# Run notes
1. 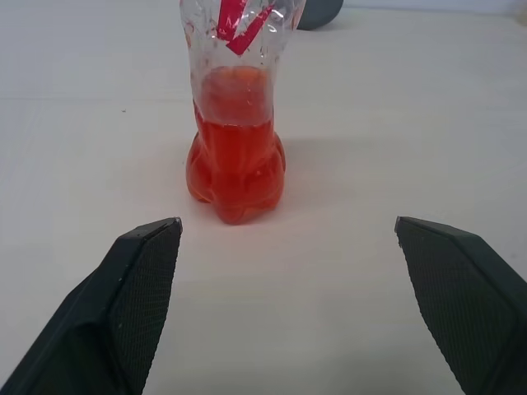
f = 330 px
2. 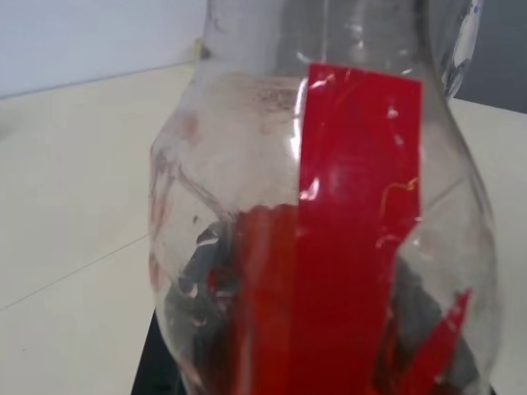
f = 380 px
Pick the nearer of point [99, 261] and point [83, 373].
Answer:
Point [83, 373]
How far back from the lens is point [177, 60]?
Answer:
About 0.74 metres
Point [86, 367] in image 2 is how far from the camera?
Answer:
About 0.19 metres
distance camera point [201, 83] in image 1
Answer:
About 0.14 metres
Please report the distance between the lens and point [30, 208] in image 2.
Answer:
About 0.30 metres
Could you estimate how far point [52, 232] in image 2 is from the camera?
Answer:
About 0.27 metres
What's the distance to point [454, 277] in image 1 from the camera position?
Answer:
About 0.07 metres
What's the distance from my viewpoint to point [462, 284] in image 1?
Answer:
About 0.07 metres
